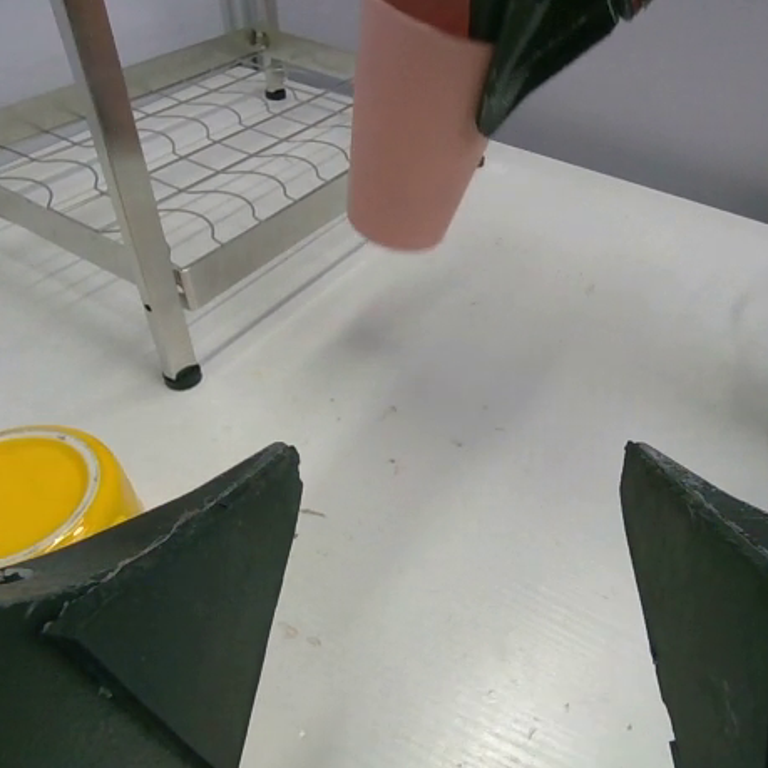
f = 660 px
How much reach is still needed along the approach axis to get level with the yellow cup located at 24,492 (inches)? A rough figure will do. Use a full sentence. Measured along the approach axis, the fingertips are short of the yellow cup located at 24,492 by 2 in.
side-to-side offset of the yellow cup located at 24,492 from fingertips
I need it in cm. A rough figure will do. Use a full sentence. Lining my fingers up with the yellow cup located at 24,492 takes a sideways move of 18 cm to the left.
